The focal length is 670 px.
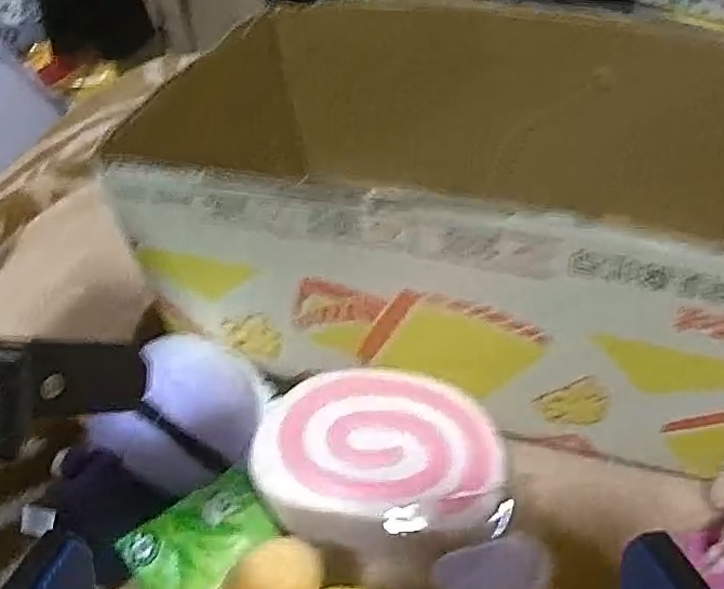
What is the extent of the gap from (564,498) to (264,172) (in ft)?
0.722

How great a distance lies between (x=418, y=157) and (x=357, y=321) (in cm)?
14.6

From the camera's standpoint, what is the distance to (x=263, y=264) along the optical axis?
0.763 ft

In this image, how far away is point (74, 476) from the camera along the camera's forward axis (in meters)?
0.247

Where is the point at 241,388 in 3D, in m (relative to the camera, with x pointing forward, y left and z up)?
(0.258, 0.048, -0.037)

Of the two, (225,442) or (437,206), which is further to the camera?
(225,442)

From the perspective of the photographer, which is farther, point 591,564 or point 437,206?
point 591,564

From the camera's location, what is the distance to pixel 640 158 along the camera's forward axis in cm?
29.9

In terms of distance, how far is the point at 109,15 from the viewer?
3.336 ft

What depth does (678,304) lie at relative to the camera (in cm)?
17.3

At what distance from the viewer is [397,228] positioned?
0.639 ft

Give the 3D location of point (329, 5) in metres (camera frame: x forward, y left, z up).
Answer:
(0.305, 0.016, 0.141)

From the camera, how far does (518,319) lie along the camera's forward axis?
0.204 m

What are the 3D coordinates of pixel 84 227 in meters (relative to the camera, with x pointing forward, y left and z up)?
(0.402, 0.177, 0.045)

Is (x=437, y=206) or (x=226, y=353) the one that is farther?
(x=226, y=353)

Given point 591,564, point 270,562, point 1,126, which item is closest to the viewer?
point 270,562

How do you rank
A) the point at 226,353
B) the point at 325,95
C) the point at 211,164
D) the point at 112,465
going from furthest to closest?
the point at 325,95
the point at 211,164
the point at 226,353
the point at 112,465

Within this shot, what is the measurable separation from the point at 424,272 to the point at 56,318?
0.762 ft

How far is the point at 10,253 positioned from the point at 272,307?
26.3 centimetres

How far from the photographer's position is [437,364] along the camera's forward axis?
23.7 centimetres

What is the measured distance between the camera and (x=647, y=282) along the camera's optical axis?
17.2 centimetres

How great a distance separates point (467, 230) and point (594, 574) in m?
0.133

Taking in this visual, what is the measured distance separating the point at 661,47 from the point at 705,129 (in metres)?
0.044
